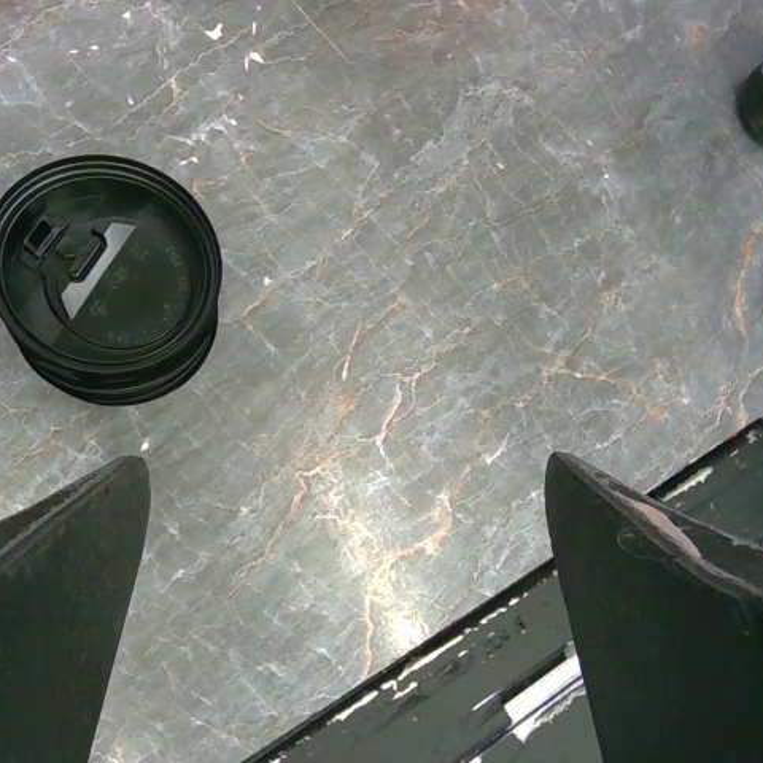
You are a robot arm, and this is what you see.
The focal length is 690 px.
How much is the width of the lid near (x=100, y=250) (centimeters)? Around 9.3 cm.
